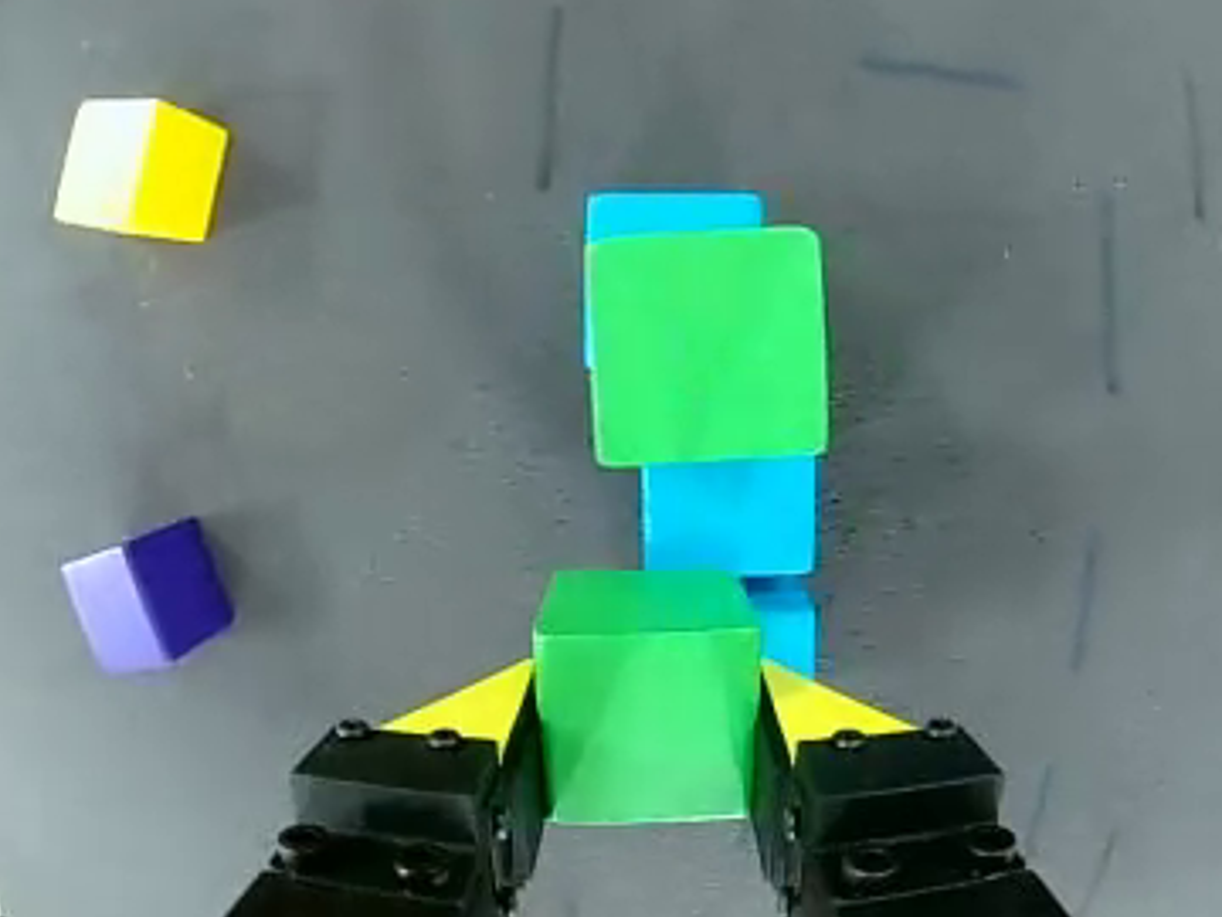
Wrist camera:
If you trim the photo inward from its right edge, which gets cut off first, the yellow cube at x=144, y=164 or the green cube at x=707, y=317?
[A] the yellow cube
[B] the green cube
[B]
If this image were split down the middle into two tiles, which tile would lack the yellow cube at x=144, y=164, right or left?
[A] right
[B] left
[A]
